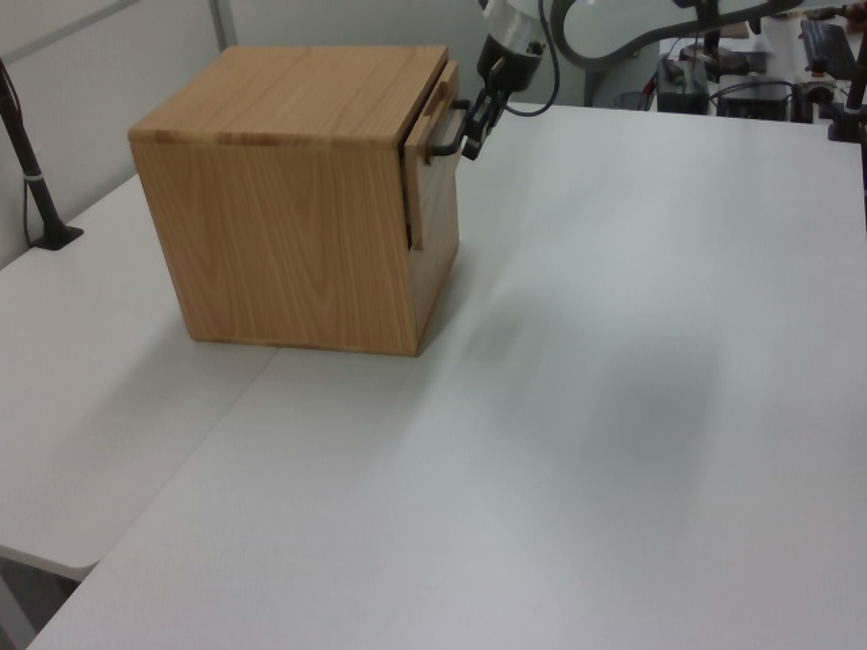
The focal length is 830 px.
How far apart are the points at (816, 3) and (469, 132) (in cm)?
44.1
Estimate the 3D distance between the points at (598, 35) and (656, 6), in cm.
6.4
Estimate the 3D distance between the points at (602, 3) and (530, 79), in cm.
20.9
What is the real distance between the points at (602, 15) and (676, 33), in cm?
7.9
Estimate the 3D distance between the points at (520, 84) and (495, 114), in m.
0.060
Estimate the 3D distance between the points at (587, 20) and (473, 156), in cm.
32.4
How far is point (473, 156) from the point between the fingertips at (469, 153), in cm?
1.0
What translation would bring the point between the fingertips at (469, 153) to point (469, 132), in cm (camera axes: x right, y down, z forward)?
-0.2, -1.8, -5.6
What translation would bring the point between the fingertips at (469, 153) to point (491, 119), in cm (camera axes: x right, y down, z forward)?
2.7, -3.3, -5.9
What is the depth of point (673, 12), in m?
0.844
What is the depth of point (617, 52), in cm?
88.1
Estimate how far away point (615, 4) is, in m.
0.852
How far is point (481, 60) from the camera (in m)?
1.051
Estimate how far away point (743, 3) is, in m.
0.825
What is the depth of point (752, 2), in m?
0.823
